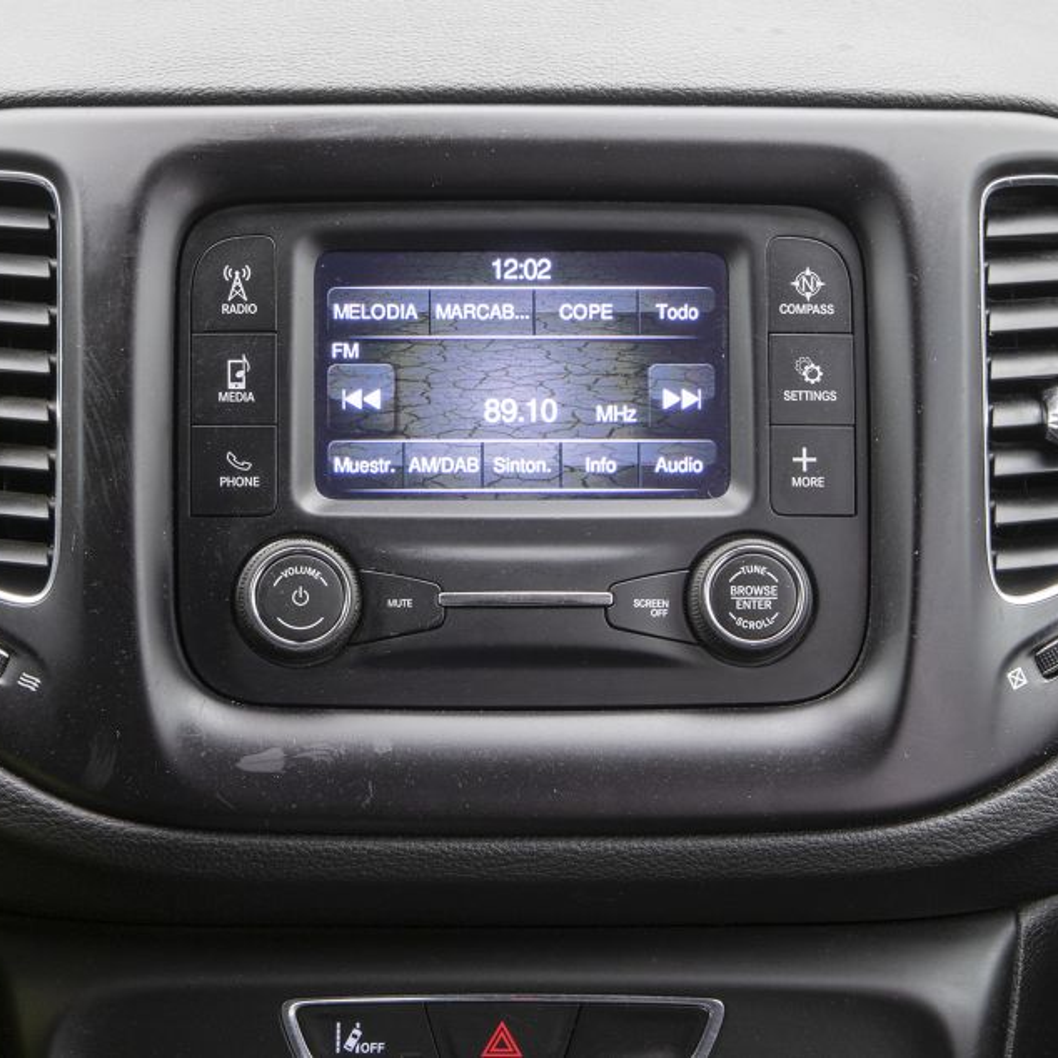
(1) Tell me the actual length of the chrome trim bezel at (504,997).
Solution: 126 millimeters.
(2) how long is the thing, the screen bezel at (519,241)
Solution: 129 millimeters.
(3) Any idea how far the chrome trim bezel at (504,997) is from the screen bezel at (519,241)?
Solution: 214 millimeters.
